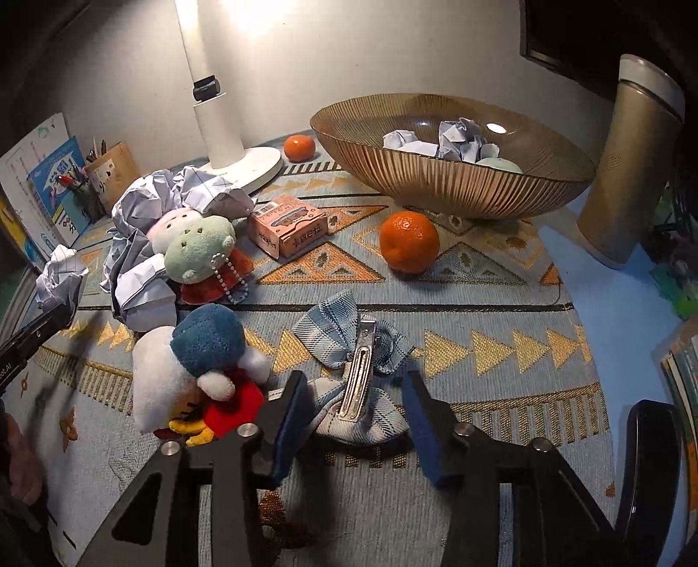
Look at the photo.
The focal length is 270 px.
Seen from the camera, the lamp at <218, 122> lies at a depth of 245 millimeters.
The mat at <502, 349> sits 134 millimeters from the camera.
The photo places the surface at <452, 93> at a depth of 259 millimeters.
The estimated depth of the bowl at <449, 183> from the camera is 135 millimeters.
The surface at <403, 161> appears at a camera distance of 132 millimeters.
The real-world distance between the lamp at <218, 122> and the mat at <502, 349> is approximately 375 millimeters.
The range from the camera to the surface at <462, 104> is 262 millimeters.
